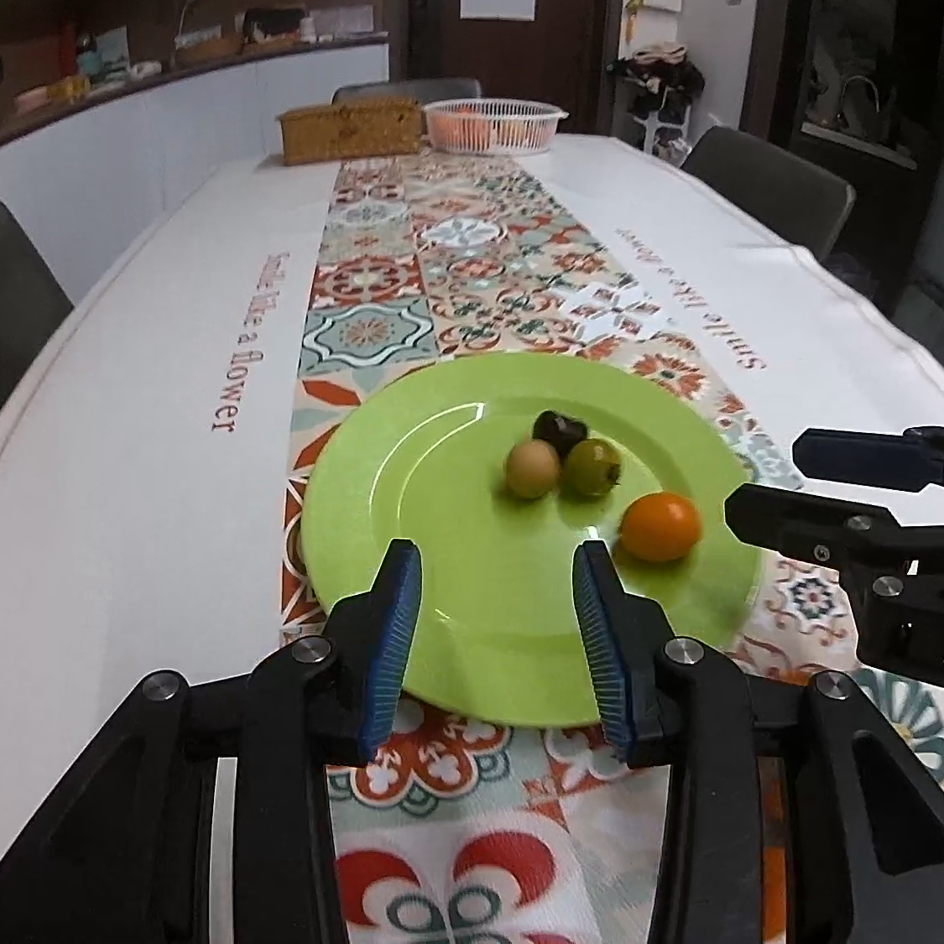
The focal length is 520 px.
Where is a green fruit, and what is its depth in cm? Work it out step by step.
Pixel: (593, 461)
Edge pixels: (587, 496), (596, 439)
Size in the image = √((596 - 587)² + (496 - 439)²) = 58 px
Physical size ≈ 2.8 cm
Distance = focal length × physical size / size in the image = 520 × 2.8 / 58 = 25.1 cm
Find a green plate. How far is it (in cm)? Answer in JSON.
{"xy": [411, 464], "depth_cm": 26.5}
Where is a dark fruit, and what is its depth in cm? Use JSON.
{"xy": [551, 426], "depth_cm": 26.1}
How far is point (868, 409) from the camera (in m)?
0.33
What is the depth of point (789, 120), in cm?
144.9
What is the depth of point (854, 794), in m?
0.04
